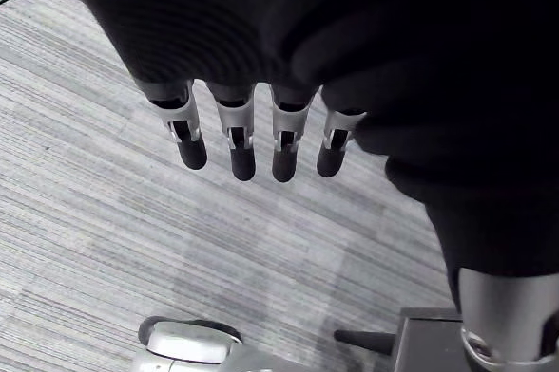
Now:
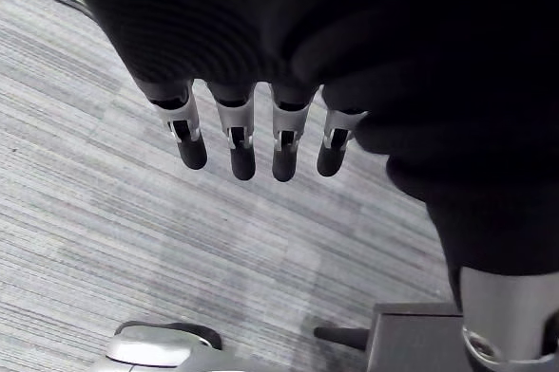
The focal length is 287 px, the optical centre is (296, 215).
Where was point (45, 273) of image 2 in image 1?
[74, 267]
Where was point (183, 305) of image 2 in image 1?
[205, 302]
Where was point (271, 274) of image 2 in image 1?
[291, 275]
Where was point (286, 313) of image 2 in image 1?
[306, 314]
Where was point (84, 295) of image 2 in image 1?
[111, 290]
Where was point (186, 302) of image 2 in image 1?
[208, 299]
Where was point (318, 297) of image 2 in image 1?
[339, 299]
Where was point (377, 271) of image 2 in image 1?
[400, 275]
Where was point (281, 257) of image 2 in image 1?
[302, 258]
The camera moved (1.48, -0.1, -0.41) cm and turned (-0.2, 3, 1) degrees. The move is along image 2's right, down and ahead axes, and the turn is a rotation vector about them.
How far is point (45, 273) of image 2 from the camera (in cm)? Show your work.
In image 1: (74, 267)
Lens distortion: small
Corrected for the turn = (74, 267) rotated by (0.2, -3, -1) degrees = (50, 272)
Shift in x = 50 - 45 = 5 px, too small to triangulate
Estimated depth: about 50.5 cm
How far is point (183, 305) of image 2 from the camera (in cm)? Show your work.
In image 1: (205, 302)
Lens distortion: small
Corrected for the turn = (205, 302) rotated by (0.2, -3, -1) degrees = (190, 304)
Shift in x = 190 - 183 = 7 px, too small to triangulate
Estimated depth: about 56.5 cm
